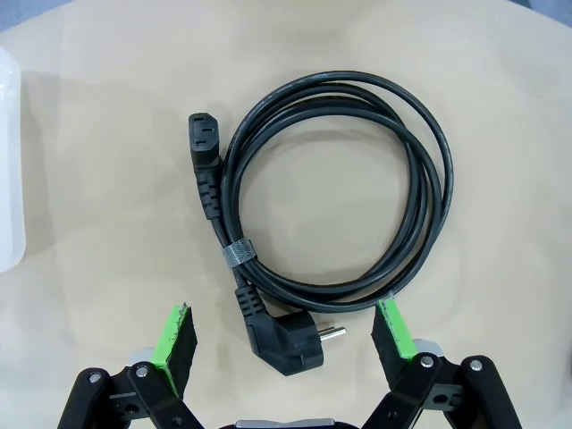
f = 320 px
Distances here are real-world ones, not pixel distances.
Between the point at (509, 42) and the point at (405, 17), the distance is 11.6 centimeters.
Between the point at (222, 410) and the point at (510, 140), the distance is 30.7 centimeters.
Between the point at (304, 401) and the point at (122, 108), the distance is 24.0 centimeters.
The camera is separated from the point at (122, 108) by 19.3 centimeters.
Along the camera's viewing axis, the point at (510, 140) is 21.7 centimeters out.
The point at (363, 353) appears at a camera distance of 20.7 centimeters.
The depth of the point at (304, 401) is 20.5 centimeters.
